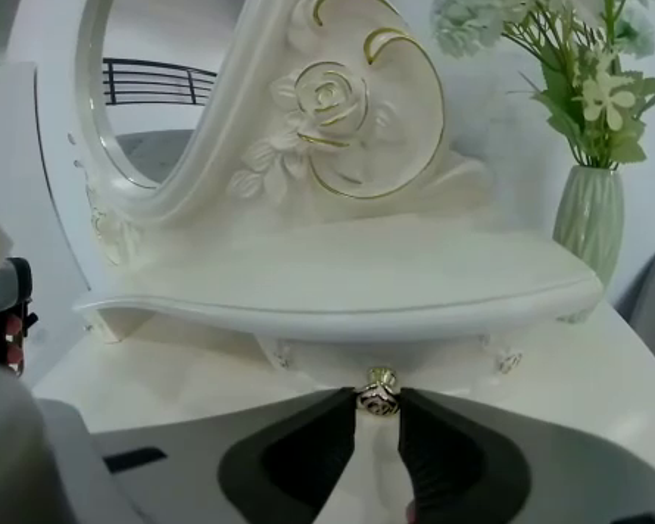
The image puts the shelf at (345, 296) at a depth of 8.3 cm.
From where the picture was taken, the surface at (302, 134) is about 16.3 cm away.
Looking at the surface at (459, 159) and the surface at (301, 299), what sits nearer the lens is the surface at (301, 299).
The distance separating the surface at (573, 184) and the shelf at (345, 296) is roughly 16.7 cm.
The distance between the lens and the surface at (345, 187) is 18.3 cm.
The depth at the surface at (545, 339) is 11.4 cm.
